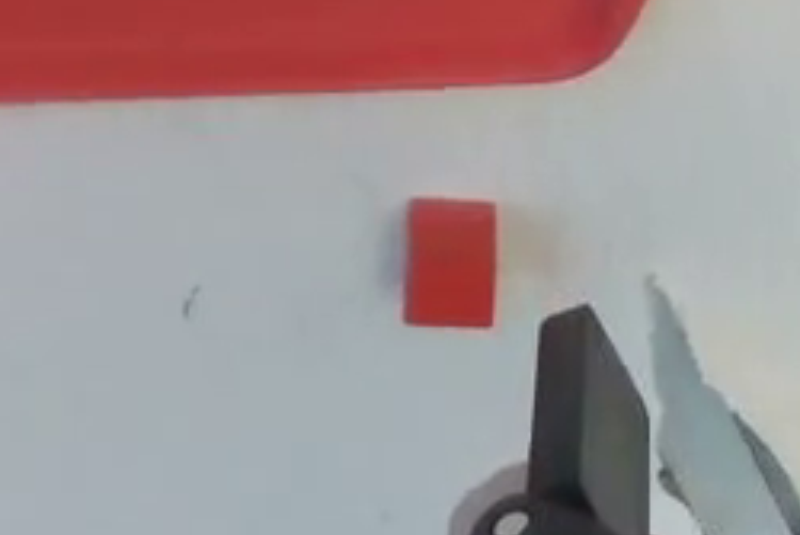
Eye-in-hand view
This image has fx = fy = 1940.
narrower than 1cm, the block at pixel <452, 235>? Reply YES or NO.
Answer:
NO.
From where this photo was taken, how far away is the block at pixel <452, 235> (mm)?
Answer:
620mm.
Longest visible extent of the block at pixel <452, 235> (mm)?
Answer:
41mm.
